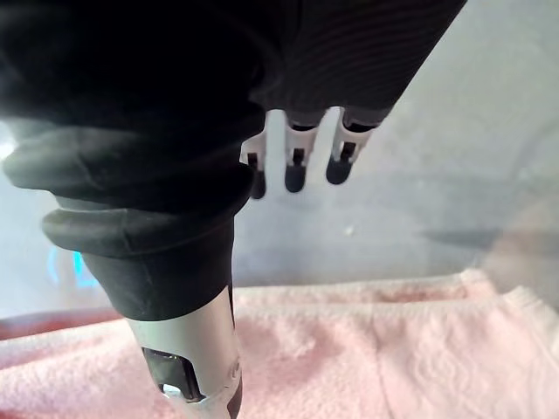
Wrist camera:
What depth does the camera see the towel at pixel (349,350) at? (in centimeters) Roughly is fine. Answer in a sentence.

The towel at pixel (349,350) appears at a camera distance of 19 cm.

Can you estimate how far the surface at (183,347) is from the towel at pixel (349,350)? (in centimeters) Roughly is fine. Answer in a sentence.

Taking depth into account, the towel at pixel (349,350) and the surface at (183,347) are 16 cm apart.

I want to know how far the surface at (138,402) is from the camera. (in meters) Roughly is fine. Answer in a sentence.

Measured from the camera, the surface at (138,402) is 0.18 m away.

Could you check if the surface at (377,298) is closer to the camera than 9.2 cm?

No.

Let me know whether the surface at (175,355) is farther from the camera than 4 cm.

Yes.

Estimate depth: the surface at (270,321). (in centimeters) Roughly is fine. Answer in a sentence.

Measured from the camera, the surface at (270,321) is 21 cm away.

